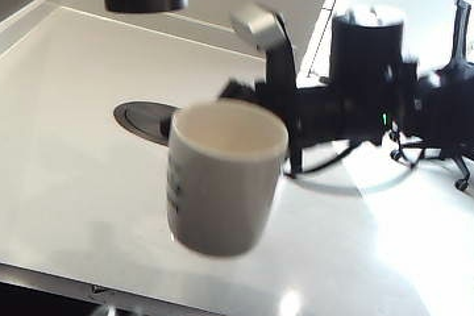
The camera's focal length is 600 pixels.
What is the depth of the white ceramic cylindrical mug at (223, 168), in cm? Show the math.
Actual size ~ 12.2 cm
Edge pixels: (209, 254), (235, 100)
Size in pixels = sqrt((235 - 209)**2 + (254 - 100)**2) = 156 px
Distance from the camera = focal length * actual size / size in pixels = 600 * 12.2 / 156 = 46.9 cm
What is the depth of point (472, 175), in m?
3.314
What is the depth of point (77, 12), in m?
1.421
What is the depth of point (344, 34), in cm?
52.2
